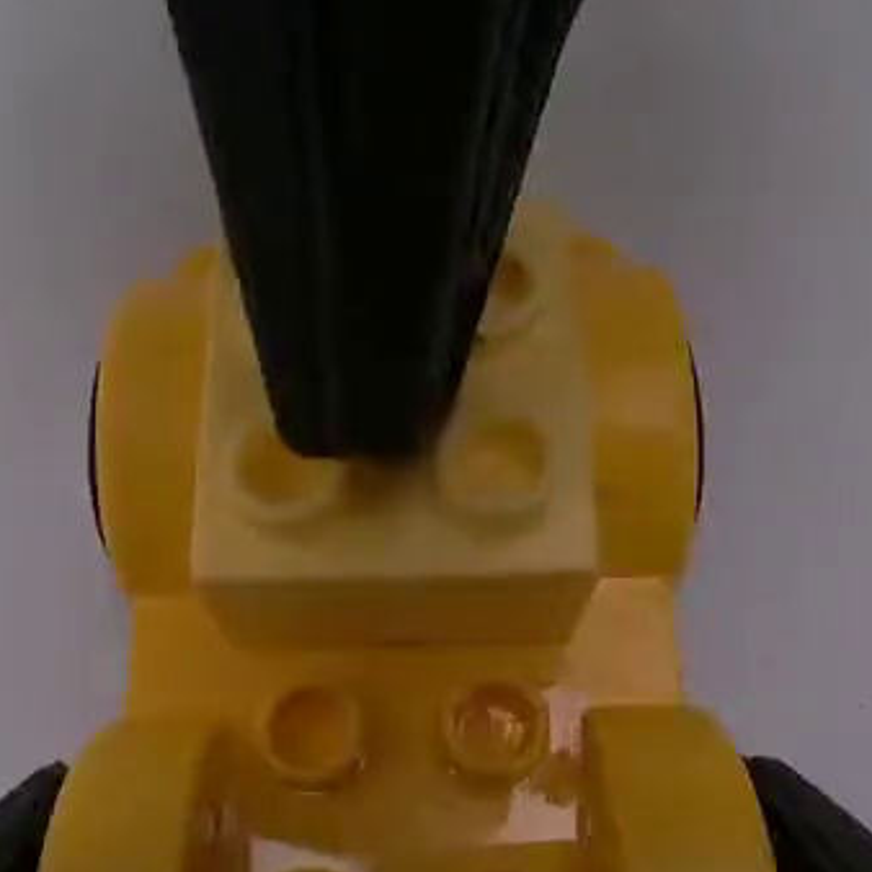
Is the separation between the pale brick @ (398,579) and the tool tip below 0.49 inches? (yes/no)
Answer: No.
